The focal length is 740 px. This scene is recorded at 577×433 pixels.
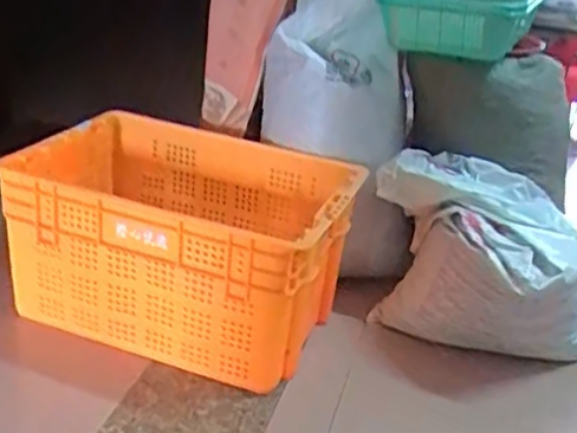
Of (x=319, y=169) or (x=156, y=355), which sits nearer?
(x=156, y=355)

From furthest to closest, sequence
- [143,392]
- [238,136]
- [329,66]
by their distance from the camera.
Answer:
[238,136], [329,66], [143,392]

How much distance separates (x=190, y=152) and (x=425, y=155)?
1.629 feet

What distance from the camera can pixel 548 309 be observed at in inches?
54.03

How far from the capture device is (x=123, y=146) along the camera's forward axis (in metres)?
1.634

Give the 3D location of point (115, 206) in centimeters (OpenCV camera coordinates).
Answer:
(-28.5, -1.7, 122.3)

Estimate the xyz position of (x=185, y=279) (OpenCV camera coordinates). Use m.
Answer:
(-0.174, 0.106, 1.247)

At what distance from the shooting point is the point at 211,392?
1.306m

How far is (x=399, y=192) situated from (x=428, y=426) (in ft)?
1.602

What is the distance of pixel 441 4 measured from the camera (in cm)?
132.0

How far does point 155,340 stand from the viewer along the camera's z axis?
1340 mm

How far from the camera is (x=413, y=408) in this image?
145.0 centimetres

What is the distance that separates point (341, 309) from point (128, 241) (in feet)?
1.853

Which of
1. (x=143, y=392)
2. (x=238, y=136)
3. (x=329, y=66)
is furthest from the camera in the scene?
(x=238, y=136)

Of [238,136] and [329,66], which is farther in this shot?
[238,136]

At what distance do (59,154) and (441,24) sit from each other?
0.772 m

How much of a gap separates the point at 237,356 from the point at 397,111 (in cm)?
55.7

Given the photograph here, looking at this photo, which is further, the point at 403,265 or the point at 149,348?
the point at 403,265

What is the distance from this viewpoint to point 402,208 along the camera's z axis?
1.547 metres

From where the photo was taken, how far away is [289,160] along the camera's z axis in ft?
4.973

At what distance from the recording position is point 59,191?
4.128ft

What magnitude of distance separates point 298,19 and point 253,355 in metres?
0.688

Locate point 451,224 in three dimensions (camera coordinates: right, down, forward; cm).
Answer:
(31.0, 1.5, 140.5)
